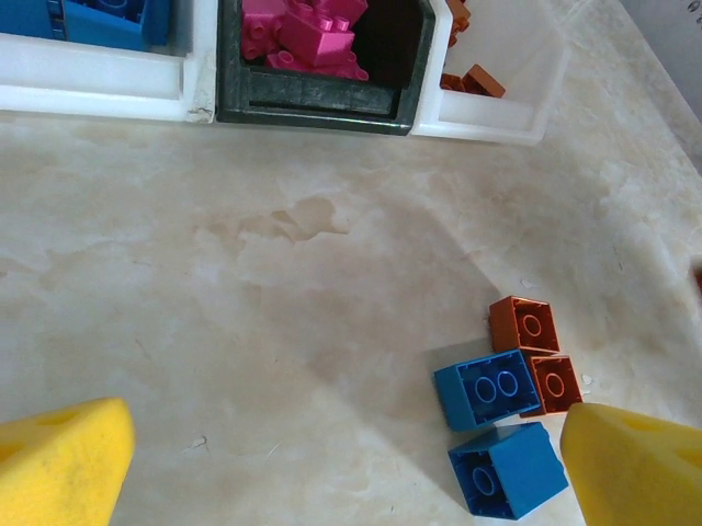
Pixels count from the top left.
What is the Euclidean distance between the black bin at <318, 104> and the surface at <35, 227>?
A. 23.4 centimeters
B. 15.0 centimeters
B
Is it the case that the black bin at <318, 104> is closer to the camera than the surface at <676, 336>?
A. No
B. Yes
B
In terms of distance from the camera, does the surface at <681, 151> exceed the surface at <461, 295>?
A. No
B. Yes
B
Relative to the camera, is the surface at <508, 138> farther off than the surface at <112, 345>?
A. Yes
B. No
A
